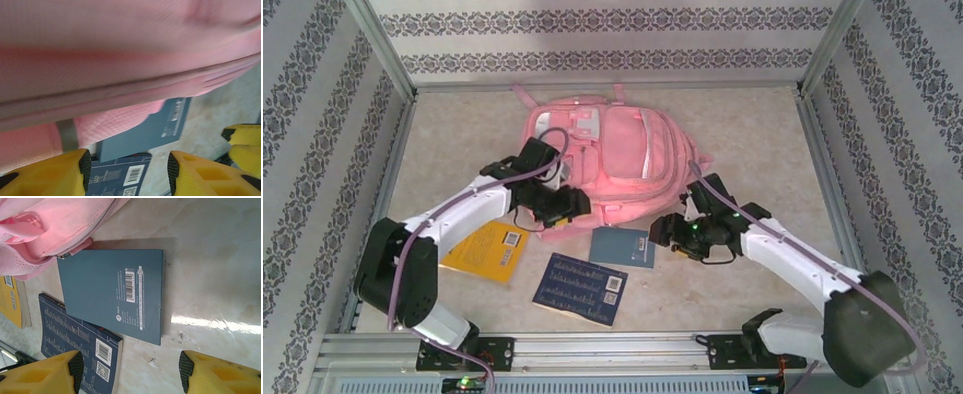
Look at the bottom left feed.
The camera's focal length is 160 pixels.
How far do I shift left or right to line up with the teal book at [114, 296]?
0.017 meters to the left
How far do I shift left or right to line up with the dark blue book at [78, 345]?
0.084 meters to the left
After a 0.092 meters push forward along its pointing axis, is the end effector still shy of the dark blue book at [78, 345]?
yes
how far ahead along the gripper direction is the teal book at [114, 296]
0.084 meters
